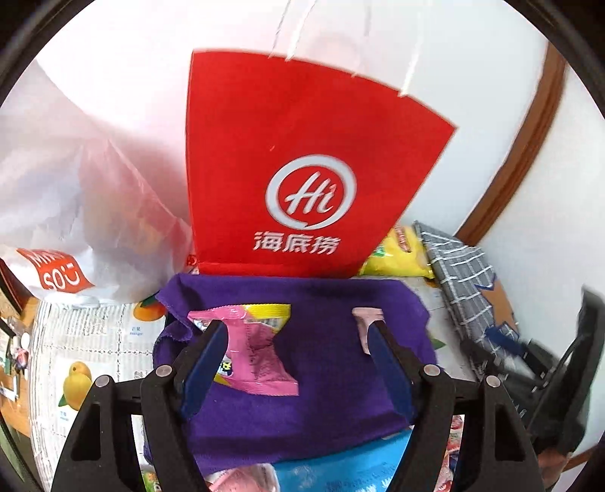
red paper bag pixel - [299, 159]
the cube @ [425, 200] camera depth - Not in view.
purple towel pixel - [325, 333]
